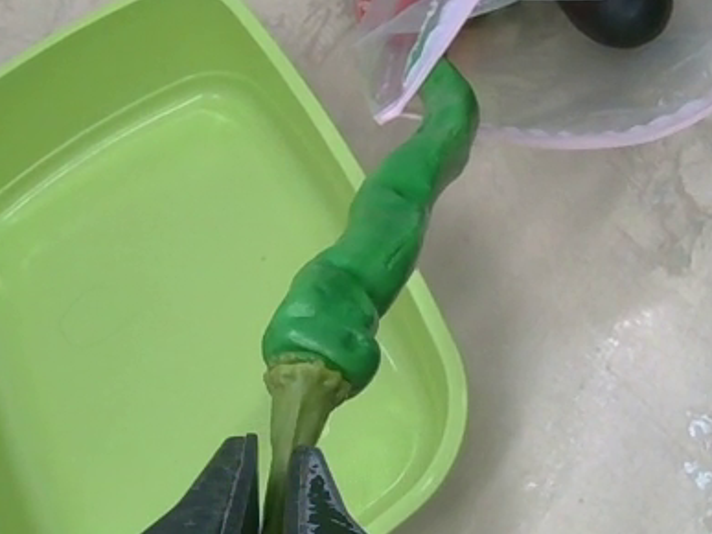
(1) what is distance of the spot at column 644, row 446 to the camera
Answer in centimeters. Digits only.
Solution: 38.9
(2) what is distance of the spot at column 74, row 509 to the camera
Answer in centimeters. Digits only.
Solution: 44.1
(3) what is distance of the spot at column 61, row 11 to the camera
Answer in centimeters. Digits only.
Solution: 60.9
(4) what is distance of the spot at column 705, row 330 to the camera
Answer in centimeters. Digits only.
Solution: 40.5
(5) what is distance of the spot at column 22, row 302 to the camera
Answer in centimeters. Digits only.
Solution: 50.6
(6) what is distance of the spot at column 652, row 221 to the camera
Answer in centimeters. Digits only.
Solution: 43.3
